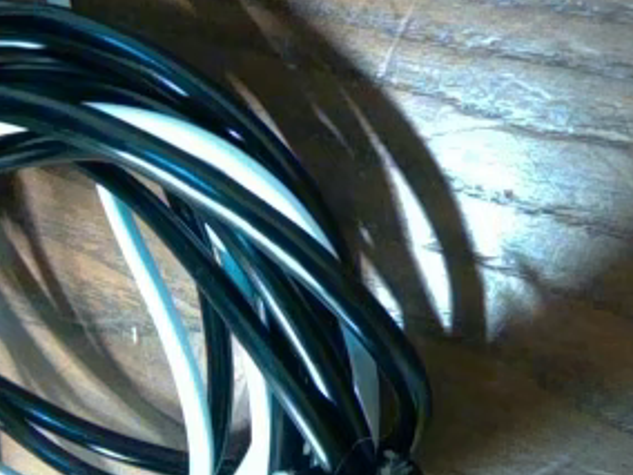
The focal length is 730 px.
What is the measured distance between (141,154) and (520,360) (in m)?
0.05

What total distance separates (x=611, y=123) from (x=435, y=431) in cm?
4.5

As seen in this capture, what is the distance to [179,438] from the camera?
0.12 m

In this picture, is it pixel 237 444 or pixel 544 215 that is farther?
pixel 237 444

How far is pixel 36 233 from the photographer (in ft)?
0.40

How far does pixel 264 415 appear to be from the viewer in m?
0.09

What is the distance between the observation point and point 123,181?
9.7 centimetres

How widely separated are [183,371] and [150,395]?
23 mm

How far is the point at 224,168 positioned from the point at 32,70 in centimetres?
2.9

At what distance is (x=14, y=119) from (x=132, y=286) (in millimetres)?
33

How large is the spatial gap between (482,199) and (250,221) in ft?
0.09

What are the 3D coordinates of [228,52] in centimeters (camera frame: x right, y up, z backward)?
(-1.1, 2.3, -9.3)

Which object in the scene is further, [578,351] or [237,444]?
[237,444]

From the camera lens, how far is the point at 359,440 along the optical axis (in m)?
0.09

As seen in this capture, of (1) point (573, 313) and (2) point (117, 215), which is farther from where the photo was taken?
(2) point (117, 215)

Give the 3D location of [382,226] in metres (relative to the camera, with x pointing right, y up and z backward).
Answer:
(0.008, 0.001, -0.089)

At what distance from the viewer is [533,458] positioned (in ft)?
0.28

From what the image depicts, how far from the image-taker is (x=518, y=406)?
0.282ft

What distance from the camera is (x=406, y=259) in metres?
0.09

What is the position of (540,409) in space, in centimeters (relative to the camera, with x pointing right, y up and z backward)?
(2.7, -2.1, -8.5)

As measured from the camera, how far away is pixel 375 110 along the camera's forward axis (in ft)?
0.28
